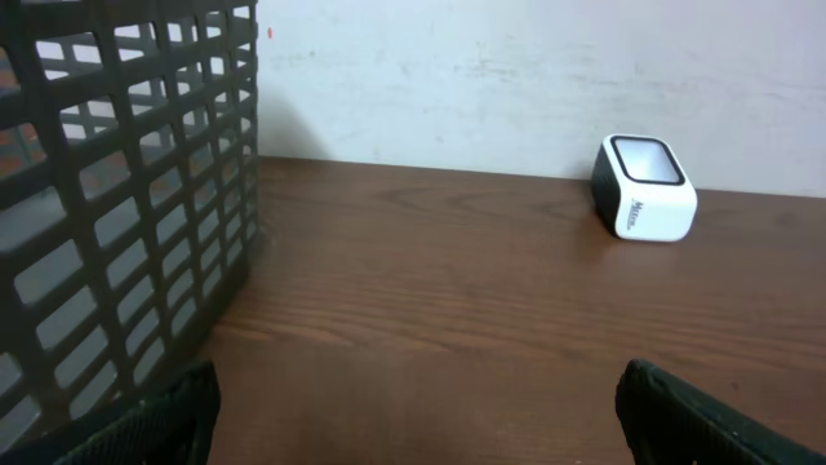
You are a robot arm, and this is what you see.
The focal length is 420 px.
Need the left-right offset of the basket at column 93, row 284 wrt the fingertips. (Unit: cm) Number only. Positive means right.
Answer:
-14
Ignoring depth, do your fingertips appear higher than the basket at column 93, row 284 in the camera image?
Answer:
no
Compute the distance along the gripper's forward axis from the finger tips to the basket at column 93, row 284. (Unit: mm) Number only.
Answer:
77
